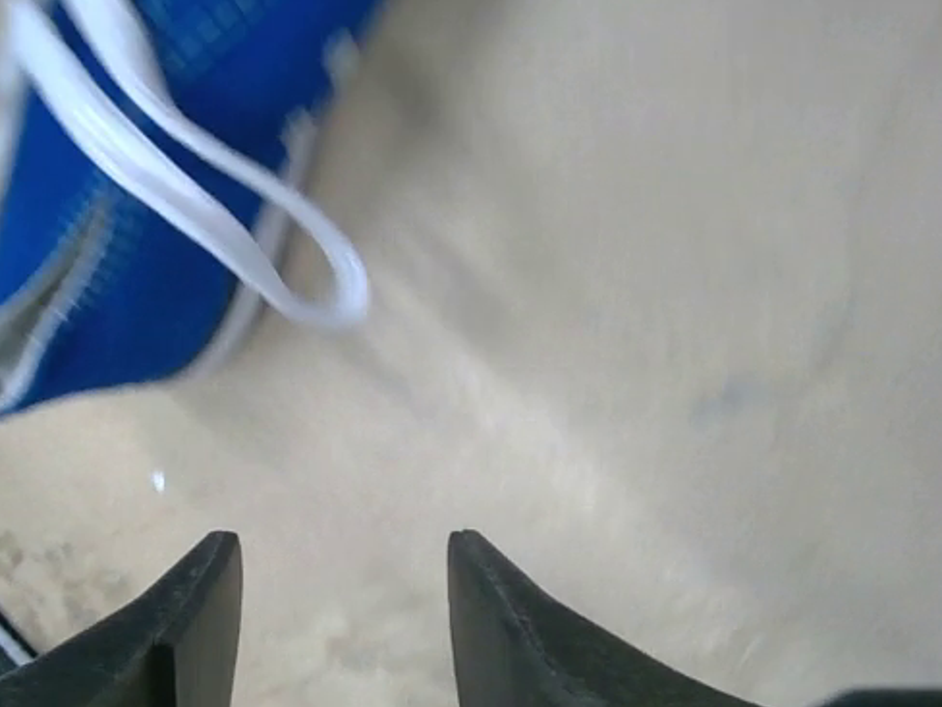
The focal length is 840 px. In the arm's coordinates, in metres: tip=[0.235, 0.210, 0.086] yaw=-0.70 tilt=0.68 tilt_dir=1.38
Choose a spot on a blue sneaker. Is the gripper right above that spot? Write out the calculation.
Blue sneaker: pixel (163, 76)
Going straight down, the gripper lands at: (457, 429)
Offset right in the image ≈ -0.041 m
Offset up in the image ≈ 0.079 m
Image right, in the arm's axes = (cos(yaw), sin(yaw)) = (cos(-0.70), sin(-0.70)) = (0.765, -0.644)
Image up, in the arm's axes = (-sin(yaw), cos(yaw)) = (0.644, 0.765)
Move = offset right * image right + offset up * image up = -0.041 * (0.765, -0.644) + 0.079 * (0.644, 0.765) = (0.020, 0.087) m
New position = tip + move = (0.235, 0.210) + (0.020, 0.087) = (0.255, 0.297) m
Distance to move = sqrt(0.020^2 + 0.087^2) = 0.089 m
Lined up (within 0.02 m)? 0.089 >= 0.02, so no
